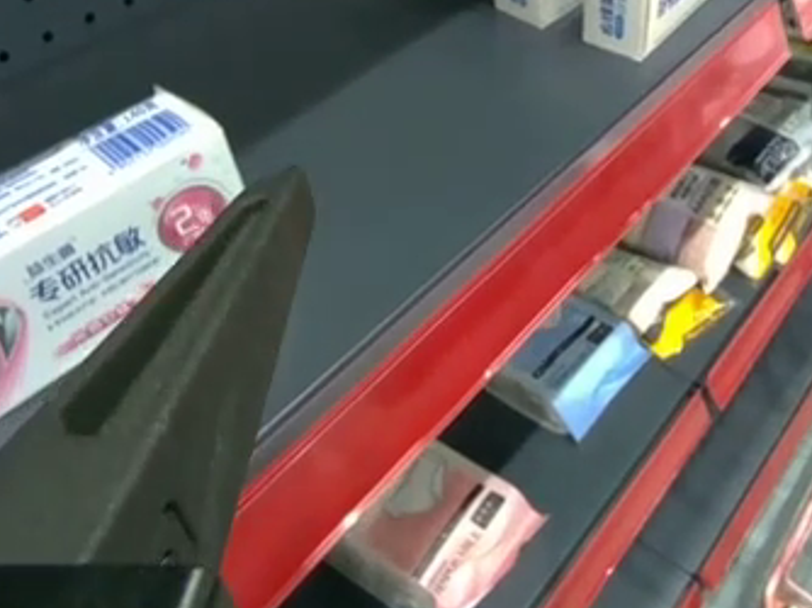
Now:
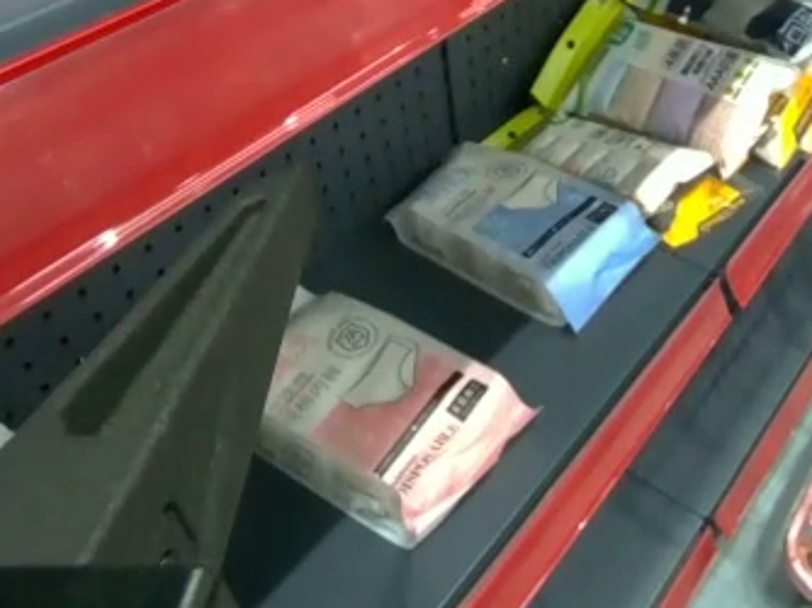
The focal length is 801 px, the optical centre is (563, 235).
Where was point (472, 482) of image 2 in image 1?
[492, 584]
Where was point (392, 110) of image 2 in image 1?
hidden
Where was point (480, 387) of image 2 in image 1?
[498, 499]
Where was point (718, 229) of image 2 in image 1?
[701, 339]
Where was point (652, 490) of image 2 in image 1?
[645, 548]
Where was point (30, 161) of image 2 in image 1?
[262, 539]
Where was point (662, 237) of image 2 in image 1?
[652, 349]
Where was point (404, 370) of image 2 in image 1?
[435, 484]
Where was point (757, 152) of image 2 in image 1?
[736, 265]
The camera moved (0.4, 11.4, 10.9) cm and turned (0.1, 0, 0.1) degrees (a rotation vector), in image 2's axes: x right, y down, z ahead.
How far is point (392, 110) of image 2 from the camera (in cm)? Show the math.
In image 1: hidden, so can't triangulate
Estimated depth ≈ 72.4 cm
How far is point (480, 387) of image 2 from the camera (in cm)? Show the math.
In image 1: (498, 499)
Lens distortion: small
Corrected for the turn = (498, 499) rotated by (-0.1, 0, -0.1) degrees = (498, 501)
Parallax in y = 501 - 387 = 114 px
Pixels from centre = 501 - 235 = 266 px
Depth = (focal length × move down - pixels from centre × move ahead) / parallax = (801 × 11.4 - 266 × 10.9) / 114 = (9131.4 - 2899.4) / 114 = 6232 / 114 = 54.7 cm
